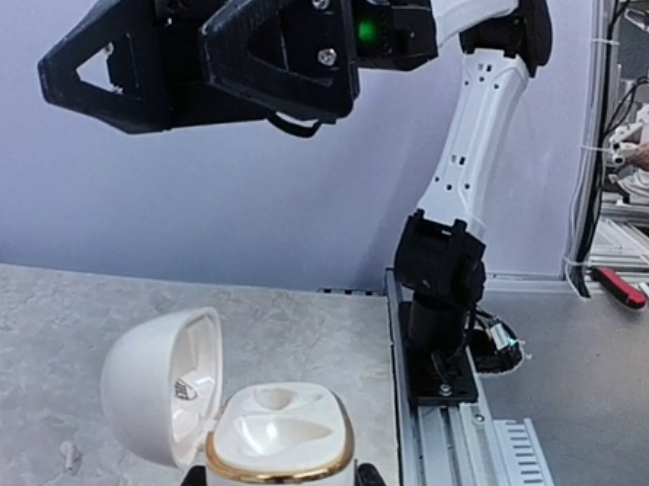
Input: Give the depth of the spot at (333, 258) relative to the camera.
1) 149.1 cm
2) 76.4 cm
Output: 2
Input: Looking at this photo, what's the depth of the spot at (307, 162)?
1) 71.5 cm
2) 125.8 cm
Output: 1
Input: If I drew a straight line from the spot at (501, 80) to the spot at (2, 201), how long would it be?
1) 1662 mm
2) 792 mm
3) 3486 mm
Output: 2
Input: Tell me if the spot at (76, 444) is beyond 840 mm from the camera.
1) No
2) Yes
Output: 1
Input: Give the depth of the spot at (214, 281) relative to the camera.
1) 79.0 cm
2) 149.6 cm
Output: 1
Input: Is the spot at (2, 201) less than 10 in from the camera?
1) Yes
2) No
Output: 2
